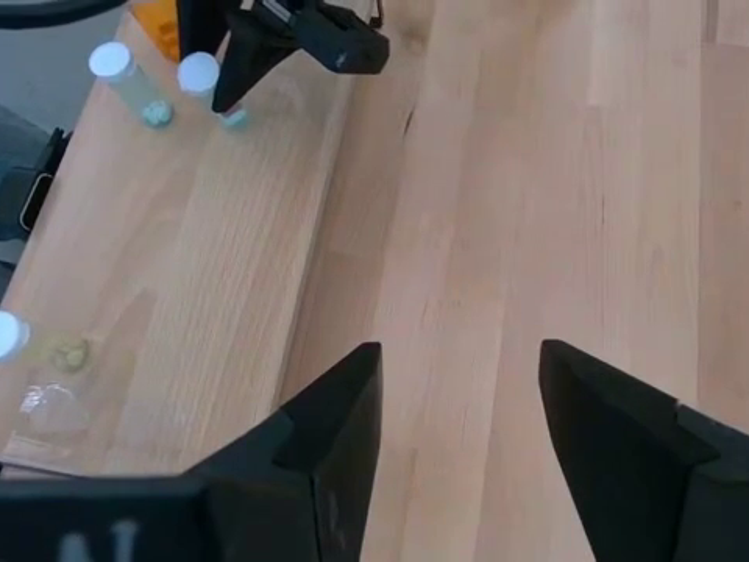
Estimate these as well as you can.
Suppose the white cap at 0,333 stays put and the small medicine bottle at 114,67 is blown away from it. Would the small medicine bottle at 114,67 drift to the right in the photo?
Yes

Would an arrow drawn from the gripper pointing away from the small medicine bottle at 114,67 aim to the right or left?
Right

